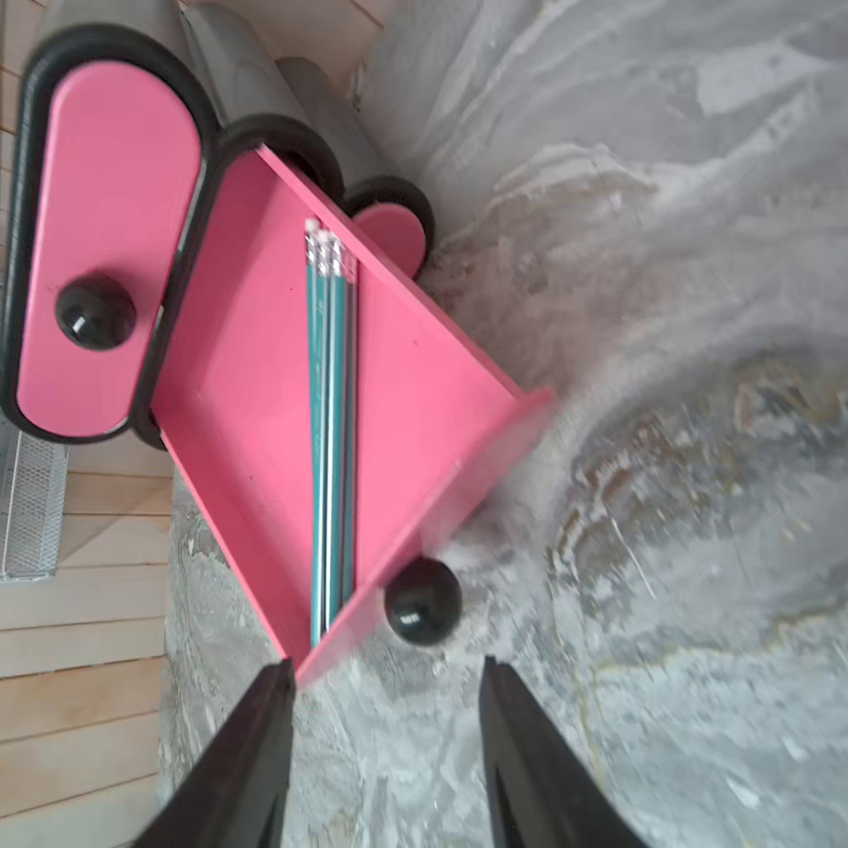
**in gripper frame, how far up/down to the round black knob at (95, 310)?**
Up 36 mm

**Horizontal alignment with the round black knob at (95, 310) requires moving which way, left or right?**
Left

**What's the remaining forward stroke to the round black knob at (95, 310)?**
135 mm

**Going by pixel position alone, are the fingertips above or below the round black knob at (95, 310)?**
Below

